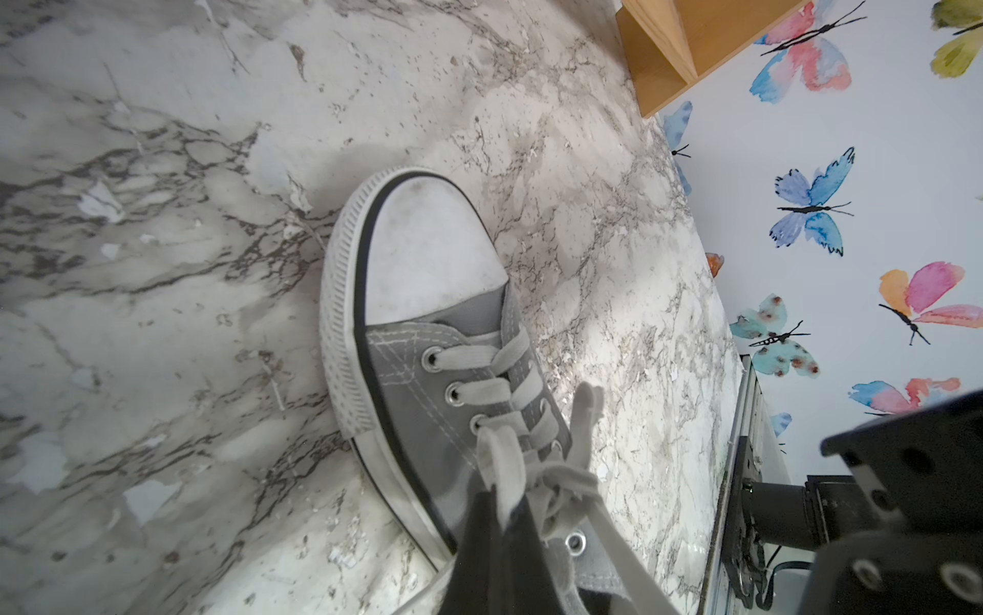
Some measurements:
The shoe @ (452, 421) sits 4 cm from the gripper's fingertips.
